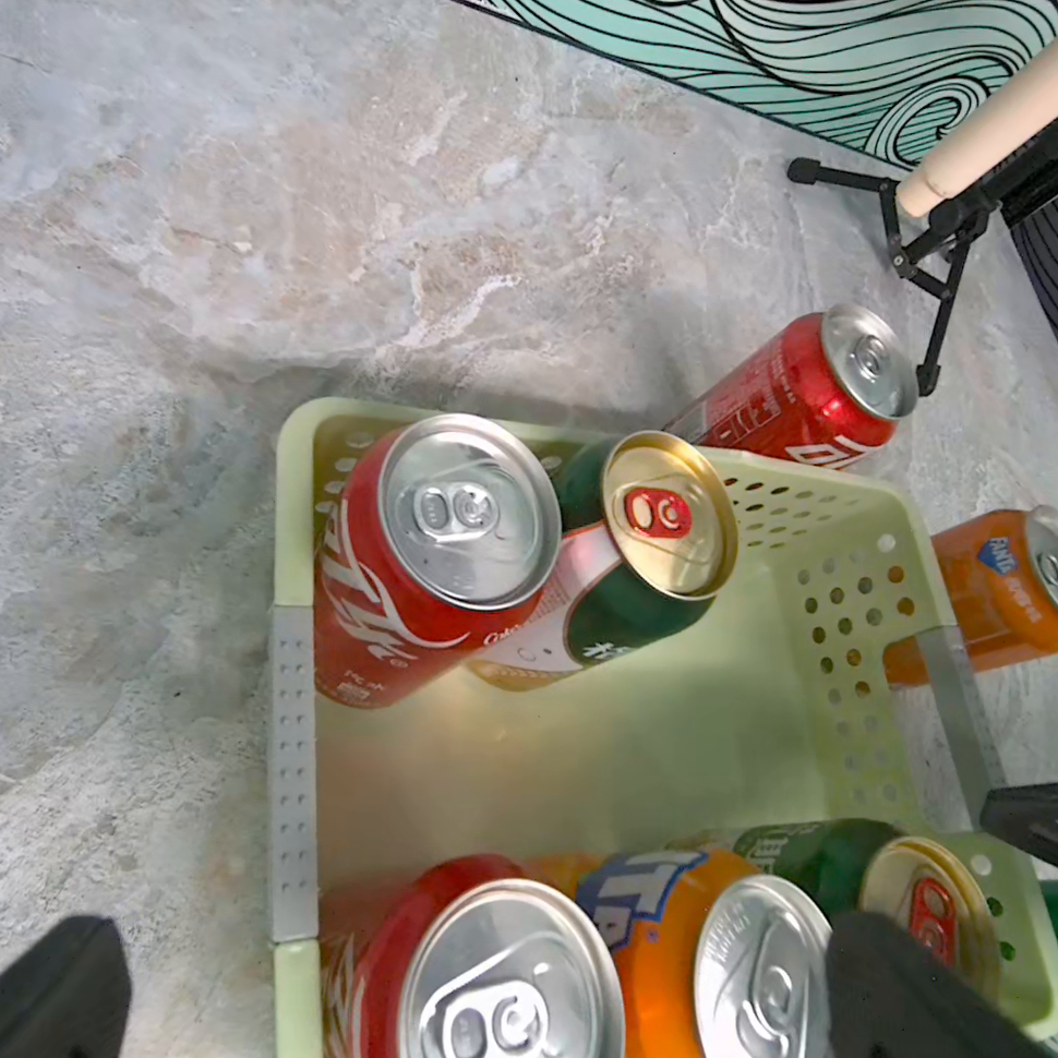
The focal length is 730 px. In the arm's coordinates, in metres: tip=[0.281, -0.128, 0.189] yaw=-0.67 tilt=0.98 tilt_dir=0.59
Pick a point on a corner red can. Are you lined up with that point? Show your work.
Corner red can: at (439, 546)
Spot straight below the gripper: (308, 931)
Offset right in the image ≈ 0.020 m
Offset up in the image ≈ 0.085 m
Image right, in the arm's axes = (cos(yaw), sin(yaw)) = (cos(-0.67), sin(-0.67)) = (0.784, -0.621)
Image up, in the arm's axes = (-sin(yaw), cos(yaw)) = (0.621, 0.784)
Move = offset right × image right + offset up × image up = 0.020 × (0.784, -0.621) + 0.085 × (0.621, 0.784) = (0.068, 0.054) m
Goal = tip + move = (0.281, -0.128) + (0.068, 0.054) = (0.349, -0.074) m
Distance to move = √(0.068² + 0.054²) = 0.087 m
Lined up (within 0.02 m)? 0.087 ≥ 0.02, so no
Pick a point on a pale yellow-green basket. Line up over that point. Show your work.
Pale yellow-green basket: at (737, 724)
Spot straight below the gripper: (308, 931)
Offset right in the image ≈ 0.219 m
Offset up in the image ≈ 0.079 m
Image right, in the arm's axes = (cos(yaw), sin(yaw)) = (cos(-0.67), sin(-0.67)) = (0.784, -0.621)
Image up, in the arm's axes = (-sin(yaw), cos(yaw)) = (0.621, 0.784)
Move = offset right × image right + offset up × image up = 0.219 × (0.784, -0.621) + 0.079 × (0.621, 0.784) = (0.221, -0.074) m
Goal = tip + move = (0.281, -0.128) + (0.221, -0.074) = (0.502, -0.202) m
Distance to move = √(0.221² + (-0.074)²) = 0.233 m
Lined up to begin with (within 0.02 m)? 0.233 ≥ 0.02, so no
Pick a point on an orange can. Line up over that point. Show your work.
Orange can: at (1021, 565)
Spot straight below the gripper: (308, 931)
Offset right in the image ≈ 0.290 m
Offset up in the image ≈ 0.127 m
Image right, in the arm's axes = (cos(yaw), sin(yaw)) = (cos(-0.67), sin(-0.67)) = (0.784, -0.621)
Image up, in the arm's axes = (-sin(yaw), cos(yaw)) = (0.621, 0.784)
Move = offset right × image right + offset up × image up = 0.290 × (0.784, -0.621) + 0.127 × (0.621, 0.784) = (0.306, -0.081) m
Goal = tip + move = (0.281, -0.128) + (0.306, -0.081) = (0.587, -0.209) m
Distance to move = √(0.306² + (-0.081)²) = 0.317 m
Lined up to begin with (within 0.02 m)? 0.317 ≥ 0.02, so no
